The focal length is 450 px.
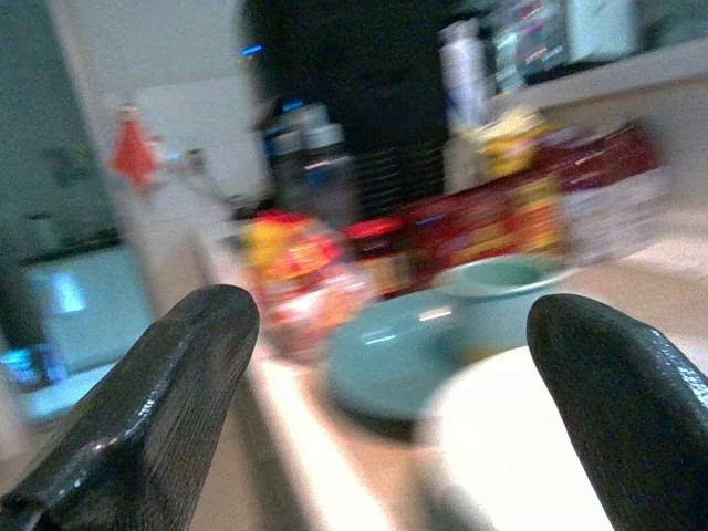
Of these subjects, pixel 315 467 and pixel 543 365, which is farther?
pixel 315 467

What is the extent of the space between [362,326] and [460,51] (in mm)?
526

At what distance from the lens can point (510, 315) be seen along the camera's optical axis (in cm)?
31.6

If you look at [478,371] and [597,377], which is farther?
[478,371]

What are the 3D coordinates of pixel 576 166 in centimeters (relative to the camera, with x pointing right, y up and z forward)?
(26.2, 11.7, 53.5)

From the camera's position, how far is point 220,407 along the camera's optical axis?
0.082 m

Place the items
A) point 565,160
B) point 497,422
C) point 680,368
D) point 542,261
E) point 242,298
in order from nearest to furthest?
point 680,368 → point 242,298 → point 497,422 → point 542,261 → point 565,160

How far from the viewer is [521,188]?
1.715ft

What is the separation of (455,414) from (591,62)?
70.5 centimetres

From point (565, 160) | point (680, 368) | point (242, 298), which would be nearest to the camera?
point (680, 368)

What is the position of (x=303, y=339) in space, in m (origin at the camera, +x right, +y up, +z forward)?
(-0.051, -0.070, 0.430)

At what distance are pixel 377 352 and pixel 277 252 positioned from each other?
0.148 metres

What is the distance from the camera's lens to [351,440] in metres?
0.315

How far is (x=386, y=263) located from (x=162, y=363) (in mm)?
458

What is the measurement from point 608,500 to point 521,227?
47.7 centimetres

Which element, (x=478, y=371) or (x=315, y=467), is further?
(x=315, y=467)

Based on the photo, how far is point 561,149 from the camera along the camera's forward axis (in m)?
0.547

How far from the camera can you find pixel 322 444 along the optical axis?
32.0 centimetres

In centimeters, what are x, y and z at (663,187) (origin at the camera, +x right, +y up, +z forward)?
(39.5, 10.0, 57.9)

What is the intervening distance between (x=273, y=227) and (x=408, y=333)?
182 millimetres

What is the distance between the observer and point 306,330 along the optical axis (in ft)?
1.388

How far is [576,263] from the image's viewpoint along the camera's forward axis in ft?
1.840

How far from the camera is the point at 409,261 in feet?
1.744
